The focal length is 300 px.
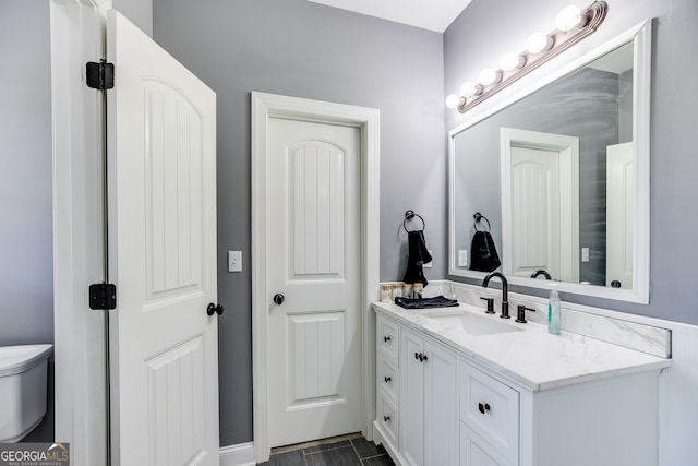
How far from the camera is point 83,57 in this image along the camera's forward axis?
3.32 feet

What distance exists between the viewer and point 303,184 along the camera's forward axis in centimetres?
186

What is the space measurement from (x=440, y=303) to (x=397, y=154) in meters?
1.00

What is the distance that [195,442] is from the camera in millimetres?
1399

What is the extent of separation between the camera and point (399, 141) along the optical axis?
1995 millimetres

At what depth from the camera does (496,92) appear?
65.3 inches

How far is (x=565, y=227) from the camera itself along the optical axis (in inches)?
51.8

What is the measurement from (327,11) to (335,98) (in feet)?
1.77

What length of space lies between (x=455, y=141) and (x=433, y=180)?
29cm

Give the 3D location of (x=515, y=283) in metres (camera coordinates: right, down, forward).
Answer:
(0.87, 0.26, 1.55)

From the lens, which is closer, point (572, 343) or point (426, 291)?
point (572, 343)

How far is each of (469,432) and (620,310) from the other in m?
0.71

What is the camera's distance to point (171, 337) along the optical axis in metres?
1.25

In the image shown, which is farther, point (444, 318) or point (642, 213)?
point (444, 318)

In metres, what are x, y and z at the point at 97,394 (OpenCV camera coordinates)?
(-0.88, 0.56, 1.04)

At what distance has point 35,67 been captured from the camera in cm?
131

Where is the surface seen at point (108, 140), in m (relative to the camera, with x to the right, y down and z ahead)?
(-0.84, -0.32, 1.03)

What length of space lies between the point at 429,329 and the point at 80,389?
1.30 m

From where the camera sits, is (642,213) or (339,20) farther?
(339,20)

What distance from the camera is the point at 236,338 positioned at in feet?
5.53

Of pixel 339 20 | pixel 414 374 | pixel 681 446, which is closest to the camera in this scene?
pixel 681 446

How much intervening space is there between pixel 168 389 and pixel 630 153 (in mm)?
2017

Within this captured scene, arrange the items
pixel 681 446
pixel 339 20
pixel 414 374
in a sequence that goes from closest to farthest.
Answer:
pixel 681 446 < pixel 414 374 < pixel 339 20
